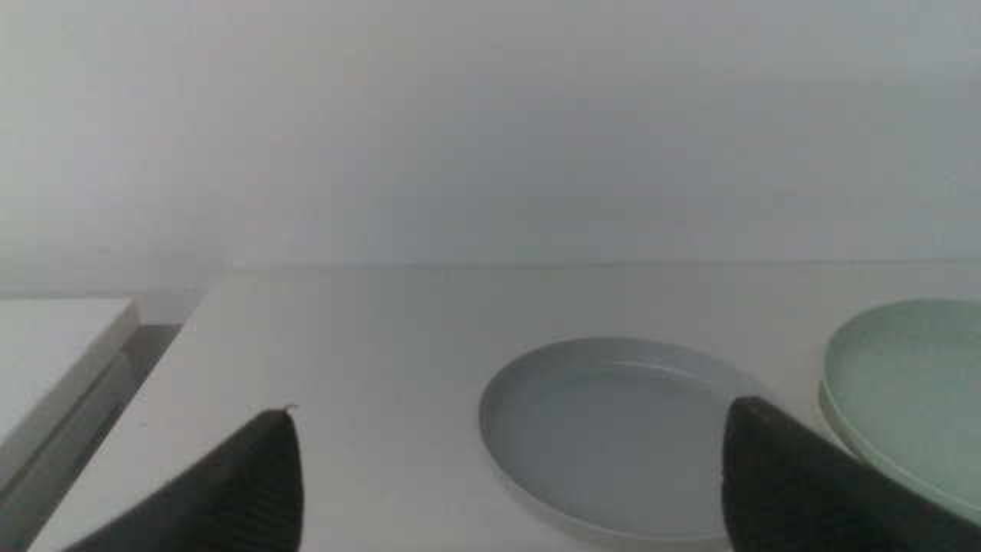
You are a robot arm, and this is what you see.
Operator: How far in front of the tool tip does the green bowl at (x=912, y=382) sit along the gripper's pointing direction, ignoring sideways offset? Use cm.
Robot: around 29.9 centimeters
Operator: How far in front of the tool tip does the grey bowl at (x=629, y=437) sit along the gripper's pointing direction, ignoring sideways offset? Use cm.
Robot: around 24.1 centimeters
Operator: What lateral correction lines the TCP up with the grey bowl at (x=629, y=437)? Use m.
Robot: right by 0.077 meters
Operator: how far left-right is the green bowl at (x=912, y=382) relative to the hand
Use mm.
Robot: right by 276 millimeters
